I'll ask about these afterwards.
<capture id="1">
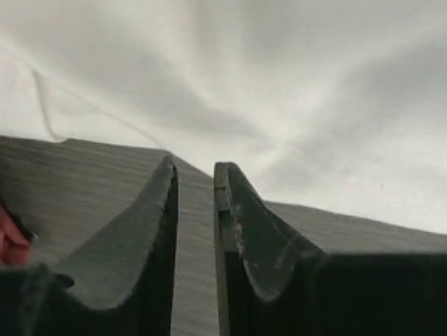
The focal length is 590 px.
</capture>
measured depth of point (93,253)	3.5 in
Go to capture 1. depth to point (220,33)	6.6 in
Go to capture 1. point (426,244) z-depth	8.4 in
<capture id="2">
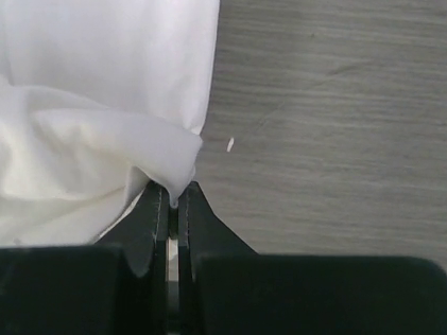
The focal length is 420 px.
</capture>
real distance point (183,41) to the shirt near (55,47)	2.8 in
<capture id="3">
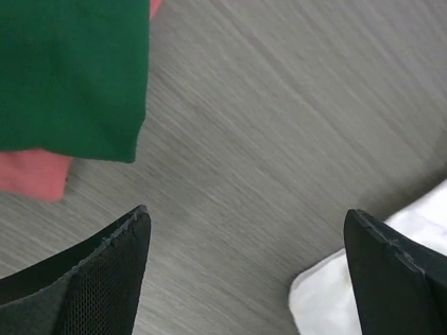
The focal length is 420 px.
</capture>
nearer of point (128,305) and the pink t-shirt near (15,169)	point (128,305)
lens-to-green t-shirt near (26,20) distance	6.7 in
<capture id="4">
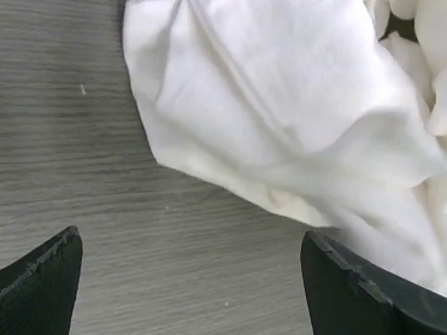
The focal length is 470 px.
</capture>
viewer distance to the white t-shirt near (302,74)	8.1 in
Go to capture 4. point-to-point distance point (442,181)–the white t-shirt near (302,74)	3.5 in
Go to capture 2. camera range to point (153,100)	8.9 in
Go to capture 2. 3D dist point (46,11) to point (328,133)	7.0 in
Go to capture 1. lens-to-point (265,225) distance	4.0 in
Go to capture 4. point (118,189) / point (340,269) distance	4.9 in
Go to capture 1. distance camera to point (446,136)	6.4 in
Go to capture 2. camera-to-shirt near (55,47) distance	8.7 in
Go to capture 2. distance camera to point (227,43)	9.3 in
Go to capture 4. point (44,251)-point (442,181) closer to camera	point (44,251)
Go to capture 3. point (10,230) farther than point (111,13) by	2.4 in
